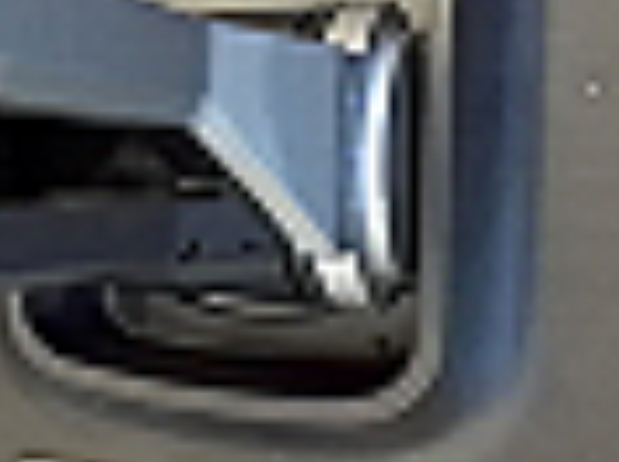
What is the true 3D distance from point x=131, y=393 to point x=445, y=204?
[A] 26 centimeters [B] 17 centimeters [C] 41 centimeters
B
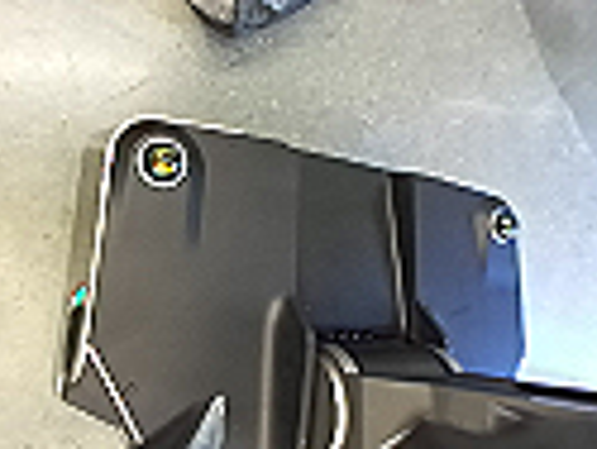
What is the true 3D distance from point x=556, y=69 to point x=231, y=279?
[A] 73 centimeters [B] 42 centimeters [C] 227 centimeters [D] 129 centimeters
D
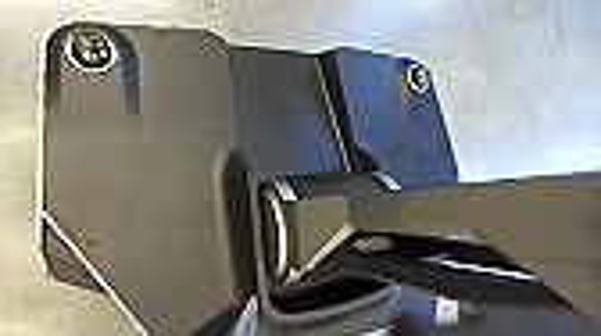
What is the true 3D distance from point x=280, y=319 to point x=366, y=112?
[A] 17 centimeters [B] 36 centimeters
B
